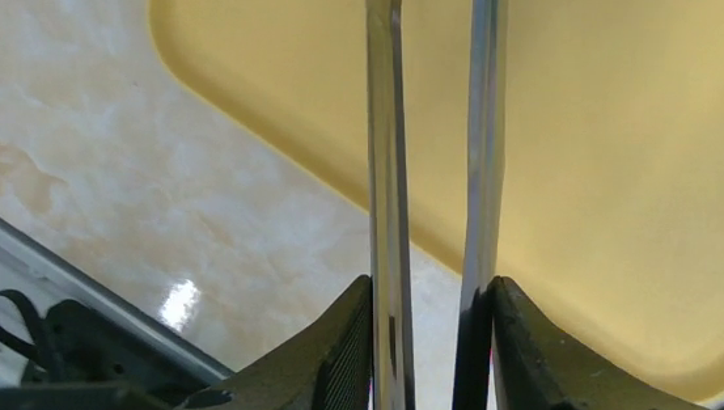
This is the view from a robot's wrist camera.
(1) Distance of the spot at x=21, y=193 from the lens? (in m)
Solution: Somewhere near 0.323 m.
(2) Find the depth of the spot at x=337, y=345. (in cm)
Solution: Its depth is about 9.8 cm.
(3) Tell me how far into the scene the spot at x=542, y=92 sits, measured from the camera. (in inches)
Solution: Around 9.0 in.
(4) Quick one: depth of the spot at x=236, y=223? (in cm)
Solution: Depth: 29.0 cm.
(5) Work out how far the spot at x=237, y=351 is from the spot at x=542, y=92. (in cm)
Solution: Best guess: 20.6 cm.
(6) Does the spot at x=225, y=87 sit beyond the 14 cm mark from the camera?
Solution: Yep.
